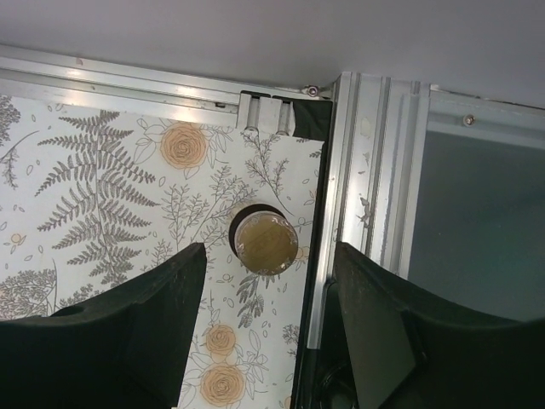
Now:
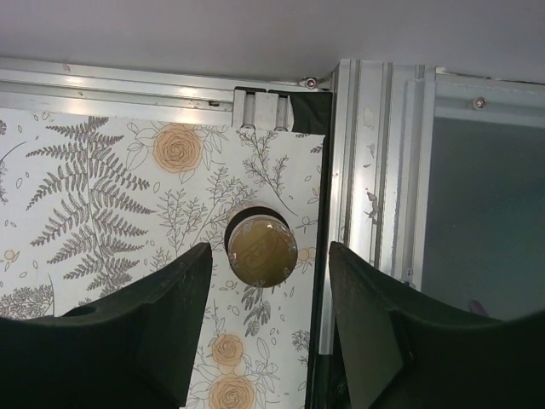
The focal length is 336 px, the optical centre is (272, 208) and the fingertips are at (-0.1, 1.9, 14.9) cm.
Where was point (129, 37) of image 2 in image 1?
[143, 38]
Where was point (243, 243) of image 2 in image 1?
[251, 234]
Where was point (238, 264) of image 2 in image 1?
[244, 253]
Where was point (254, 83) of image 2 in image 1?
[259, 87]
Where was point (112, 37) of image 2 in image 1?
[127, 37]
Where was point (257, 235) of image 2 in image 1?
[263, 228]
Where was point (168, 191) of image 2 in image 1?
[172, 185]
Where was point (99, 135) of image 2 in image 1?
[109, 129]
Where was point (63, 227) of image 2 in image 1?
[69, 215]
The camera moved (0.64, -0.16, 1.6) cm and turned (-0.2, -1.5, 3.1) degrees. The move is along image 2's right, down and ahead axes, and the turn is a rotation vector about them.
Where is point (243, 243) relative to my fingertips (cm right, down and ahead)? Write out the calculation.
Same point in image 1: (251, 234)
Lens distortion: small
Corrected for the turn = (251, 234) rotated by (0.2, 1.5, -3.1) degrees = (261, 234)
Parallax in x = 261 - 243 = 18 px
Pixels from centre = 261 - 272 = -11 px
Depth = (focal length * move right - pixels from centre * move ahead) / parallax = (336 * 0.64 - (-11) * 1.6) / 18 = (215.04 - (-17.6)) / 18 = 232.64 / 18 = 12.9 cm
Right of the camera = (x - centre x) * depth / focal length = (243 - 272) * 12.9 / 336 = -1.1 cm
Down from the camera = (y - centre y) * depth / focal length = (243 - 208) * 12.9 / 336 = 1.3 cm
Offset = (right, down, depth) - fingertips = (-1.1, 1.3, 12.9) - (-0.1, 1.9, 14.9) = (-1.0, -0.6, -2.0) cm
Between the fingers? no
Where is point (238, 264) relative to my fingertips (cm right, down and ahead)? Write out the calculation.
Same point in image 1: (244, 253)
Lens distortion: small, but there's too little parallax to triangulate reliably
Depth by eye ~ 13.1 cm
Right of the camera = (x - centre x) * depth / focal length = (238 - 272) * 13.1 / 336 = -1.3 cm
Down from the camera = (y - centre y) * depth / focal length = (264 - 208) * 13.1 / 336 = 2.2 cm
Offset = (right, down, depth) - fingertips = (-1.3, 2.2, 13.1) - (-0.1, 1.9, 14.9) = (-1.2, 0.3, -1.8) cm
Between the fingers? maybe
